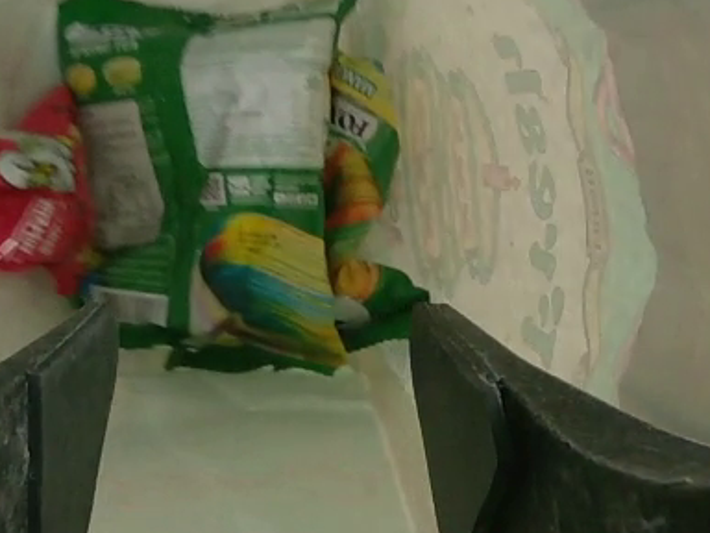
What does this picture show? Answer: A gripper's dark fingers are in front of some colourful packets, mainly green and red, lying on a pale surface with faded printing.
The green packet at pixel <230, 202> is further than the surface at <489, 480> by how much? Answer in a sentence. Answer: It's 19.7cm farther away.
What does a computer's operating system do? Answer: It manages the computer's hardware and lets other programs run on it.
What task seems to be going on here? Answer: Probably picking up packets
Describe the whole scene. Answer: A large green packet with white panels and a yellow and blue design lies near the top, with a red packet to its left and another green and yellow packet partly behind it on the right. They rest on a pale surface with faded lettering. Two dark gripper fingers reach in from the bottom of the view.
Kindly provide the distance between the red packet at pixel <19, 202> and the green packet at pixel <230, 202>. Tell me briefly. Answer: About 8.3cm.
